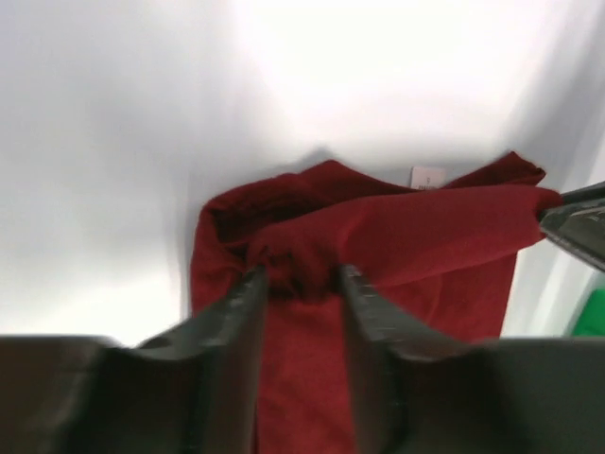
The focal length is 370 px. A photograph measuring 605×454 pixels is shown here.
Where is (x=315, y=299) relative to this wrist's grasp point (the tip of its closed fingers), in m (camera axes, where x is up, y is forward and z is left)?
(-0.012, 0.007, -0.006)

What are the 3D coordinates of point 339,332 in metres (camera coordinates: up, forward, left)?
(-0.052, 0.186, -0.017)

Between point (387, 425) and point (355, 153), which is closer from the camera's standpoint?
point (387, 425)

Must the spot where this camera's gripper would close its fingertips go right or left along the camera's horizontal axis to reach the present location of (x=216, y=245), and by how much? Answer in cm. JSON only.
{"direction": "left", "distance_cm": 3.5}

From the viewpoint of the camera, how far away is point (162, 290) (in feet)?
0.51

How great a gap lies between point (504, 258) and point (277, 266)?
0.19 m

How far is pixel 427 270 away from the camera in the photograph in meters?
0.18

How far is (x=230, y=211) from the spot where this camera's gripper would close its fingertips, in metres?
0.04

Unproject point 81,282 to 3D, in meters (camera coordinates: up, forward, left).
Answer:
(-0.020, 0.138, 0.084)

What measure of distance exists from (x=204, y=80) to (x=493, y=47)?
0.557 feet

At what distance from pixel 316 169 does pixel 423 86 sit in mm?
76

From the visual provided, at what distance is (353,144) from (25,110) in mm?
129

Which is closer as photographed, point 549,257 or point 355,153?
point 355,153

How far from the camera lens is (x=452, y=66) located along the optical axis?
0.20 m

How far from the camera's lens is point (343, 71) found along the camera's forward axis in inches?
6.47

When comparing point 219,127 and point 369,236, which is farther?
point 369,236

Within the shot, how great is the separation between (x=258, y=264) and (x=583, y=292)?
46.2 centimetres

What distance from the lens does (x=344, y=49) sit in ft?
0.53

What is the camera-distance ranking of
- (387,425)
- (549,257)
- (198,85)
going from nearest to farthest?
(387,425) < (198,85) < (549,257)

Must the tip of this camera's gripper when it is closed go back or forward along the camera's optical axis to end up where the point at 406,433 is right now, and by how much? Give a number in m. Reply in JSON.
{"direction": "back", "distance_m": 0.086}

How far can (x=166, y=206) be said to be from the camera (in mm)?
144

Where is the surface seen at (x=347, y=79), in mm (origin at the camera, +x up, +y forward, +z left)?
(68, 167, -19)

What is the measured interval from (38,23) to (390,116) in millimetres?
146

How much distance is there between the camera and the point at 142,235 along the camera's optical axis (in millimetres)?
143

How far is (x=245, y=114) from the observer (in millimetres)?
148

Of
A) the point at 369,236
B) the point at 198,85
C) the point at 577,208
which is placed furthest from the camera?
the point at 577,208

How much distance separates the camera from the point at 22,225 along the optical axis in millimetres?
122
